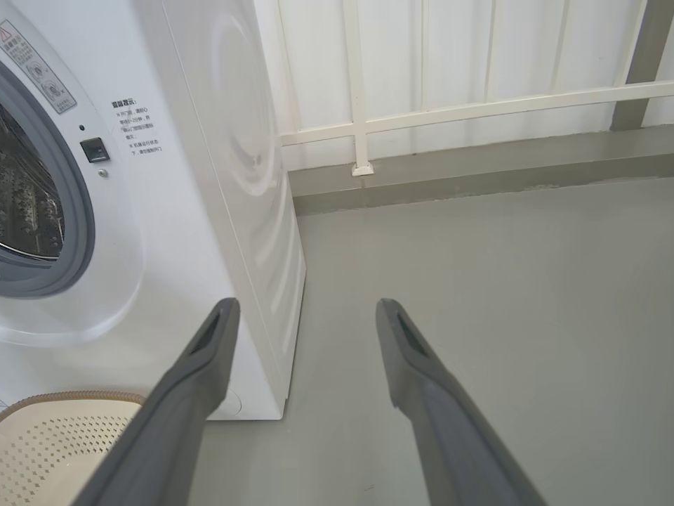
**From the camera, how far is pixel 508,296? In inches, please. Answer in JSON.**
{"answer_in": 28.3}

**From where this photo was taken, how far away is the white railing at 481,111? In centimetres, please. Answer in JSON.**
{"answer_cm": 106.6}

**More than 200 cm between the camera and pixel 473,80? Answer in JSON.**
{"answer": false}

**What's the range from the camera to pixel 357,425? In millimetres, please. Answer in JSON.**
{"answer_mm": 521}

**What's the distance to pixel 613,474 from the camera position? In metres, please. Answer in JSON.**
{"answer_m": 0.434}

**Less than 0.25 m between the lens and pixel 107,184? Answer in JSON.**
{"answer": false}

